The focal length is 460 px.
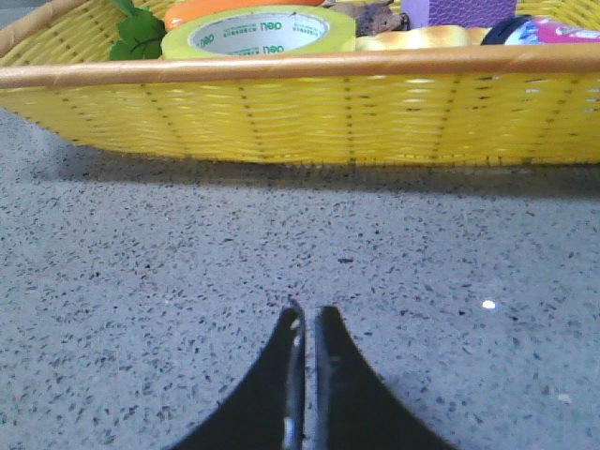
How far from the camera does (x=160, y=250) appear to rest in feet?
0.686

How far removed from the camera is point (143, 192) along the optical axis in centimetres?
24.7

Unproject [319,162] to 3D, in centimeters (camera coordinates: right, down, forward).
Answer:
(0.8, -2.8, 24.5)

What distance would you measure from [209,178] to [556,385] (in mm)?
185

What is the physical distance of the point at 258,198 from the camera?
235 mm

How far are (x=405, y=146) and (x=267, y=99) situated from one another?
0.230 ft

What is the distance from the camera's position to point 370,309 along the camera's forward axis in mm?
174

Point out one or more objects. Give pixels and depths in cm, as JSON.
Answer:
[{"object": "yellow basket", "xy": [301, 107], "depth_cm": 20.3}, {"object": "tape", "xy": [257, 30], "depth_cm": 30.5}]

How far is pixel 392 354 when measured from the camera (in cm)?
15.9

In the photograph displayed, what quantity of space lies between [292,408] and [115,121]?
0.662ft

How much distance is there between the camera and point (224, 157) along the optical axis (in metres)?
0.253

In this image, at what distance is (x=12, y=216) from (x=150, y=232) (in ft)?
0.260

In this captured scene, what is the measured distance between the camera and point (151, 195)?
0.802ft

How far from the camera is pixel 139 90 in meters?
0.204

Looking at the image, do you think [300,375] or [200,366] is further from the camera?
[200,366]

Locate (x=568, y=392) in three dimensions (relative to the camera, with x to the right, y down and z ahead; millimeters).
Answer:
(82, 55, 144)

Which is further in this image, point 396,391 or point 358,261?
point 358,261

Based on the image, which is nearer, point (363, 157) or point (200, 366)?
point (200, 366)
